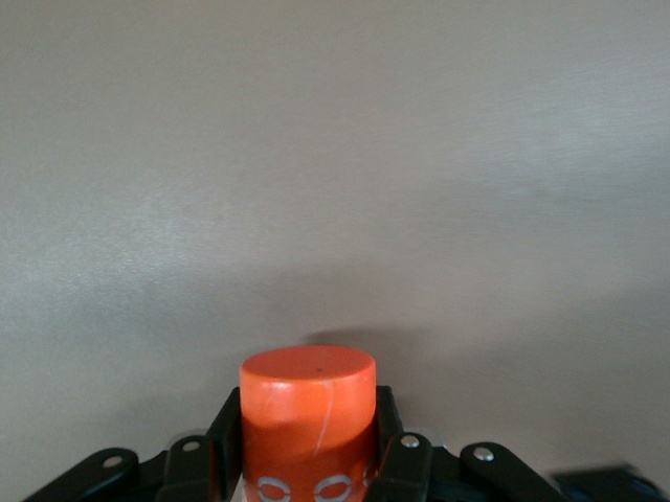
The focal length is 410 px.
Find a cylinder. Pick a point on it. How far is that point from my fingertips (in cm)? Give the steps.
Where the fingertips would meet: pixel (312, 408), depth ≈ 16.4 cm
Cylinder: pixel (309, 403), depth ≈ 11.7 cm
Forward = object depth - fingertip depth = 11.7 - 16.4 = -4.7 cm
Right of the fingertips ≈ 0.2 cm
Down from the fingertips ≈ -2.0 cm
Total distance = √(forward² + right² + down²) = √((-4.7)² + 0.2² + (-2.0)²) = 5.1 cm
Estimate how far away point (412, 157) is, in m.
0.161
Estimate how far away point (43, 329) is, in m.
0.182
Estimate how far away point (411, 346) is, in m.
0.167
